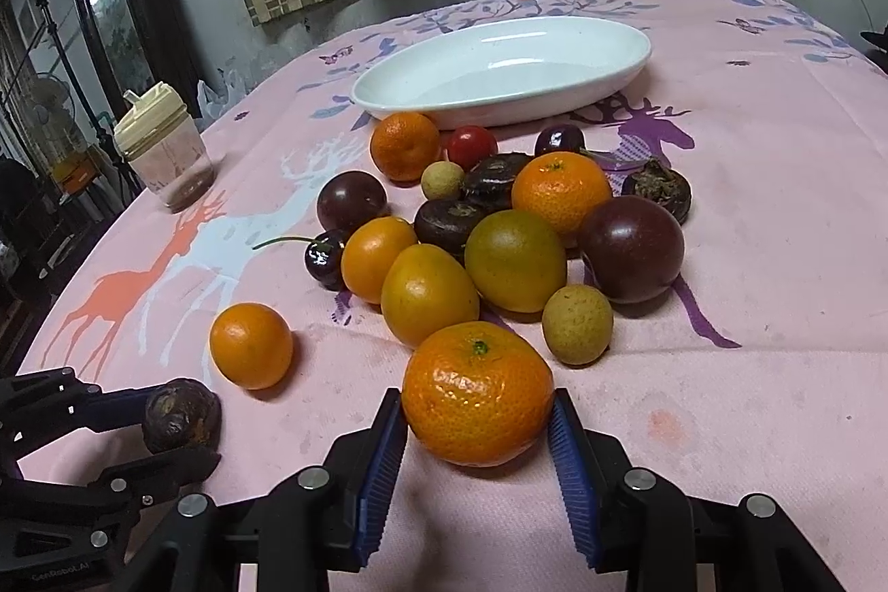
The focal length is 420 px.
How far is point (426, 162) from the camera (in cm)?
24.6
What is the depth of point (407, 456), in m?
0.131
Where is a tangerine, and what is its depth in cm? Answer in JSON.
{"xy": [406, 142], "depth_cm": 23.5}
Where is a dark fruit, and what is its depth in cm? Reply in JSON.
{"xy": [629, 240], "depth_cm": 13.9}
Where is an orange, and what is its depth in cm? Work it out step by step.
Pixel: (477, 388)
Edge pixels: (405, 370), (547, 418)
Span in the image = √((547 - 405)² + (418 - 370)²) = 150 px
True span ≈ 4.1 cm
Depth = focal length · true span / span in the image = 420 · 4.1 / 150 = 11.5 cm
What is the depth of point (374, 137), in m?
0.240
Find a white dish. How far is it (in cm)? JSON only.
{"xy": [527, 68], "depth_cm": 34.1}
